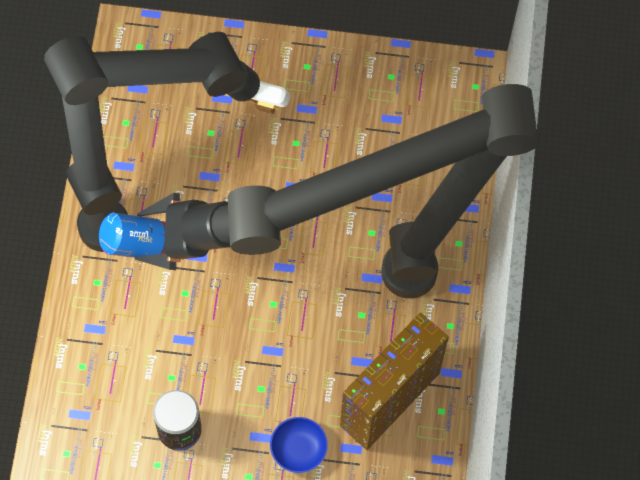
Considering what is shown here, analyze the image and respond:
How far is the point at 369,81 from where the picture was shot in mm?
3378

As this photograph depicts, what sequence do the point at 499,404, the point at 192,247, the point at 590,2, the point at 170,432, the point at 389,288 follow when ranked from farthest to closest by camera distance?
the point at 590,2, the point at 389,288, the point at 170,432, the point at 192,247, the point at 499,404

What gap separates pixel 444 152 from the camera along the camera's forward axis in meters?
2.674

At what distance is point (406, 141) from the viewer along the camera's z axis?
106.15 inches

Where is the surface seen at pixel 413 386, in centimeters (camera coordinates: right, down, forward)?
(15.2, 23.8, 305.5)

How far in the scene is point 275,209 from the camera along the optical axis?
8.889ft

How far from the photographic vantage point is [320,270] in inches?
127.72

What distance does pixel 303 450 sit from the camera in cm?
312.3

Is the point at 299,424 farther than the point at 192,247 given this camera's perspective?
Yes

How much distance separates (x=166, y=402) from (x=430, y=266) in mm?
488

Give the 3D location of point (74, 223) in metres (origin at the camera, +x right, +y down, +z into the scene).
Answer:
(-0.426, -0.029, 3.269)

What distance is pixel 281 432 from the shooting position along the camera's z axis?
10.255ft

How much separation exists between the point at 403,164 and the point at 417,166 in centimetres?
2.0

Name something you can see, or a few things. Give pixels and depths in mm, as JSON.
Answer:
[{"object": "jar", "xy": [131, 235], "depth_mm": 2958}, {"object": "can", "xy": [177, 420], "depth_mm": 3028}]

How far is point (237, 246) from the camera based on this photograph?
2726 mm

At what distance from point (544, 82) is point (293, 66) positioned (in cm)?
95.6

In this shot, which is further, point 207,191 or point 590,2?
point 590,2

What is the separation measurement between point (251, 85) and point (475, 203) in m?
0.533
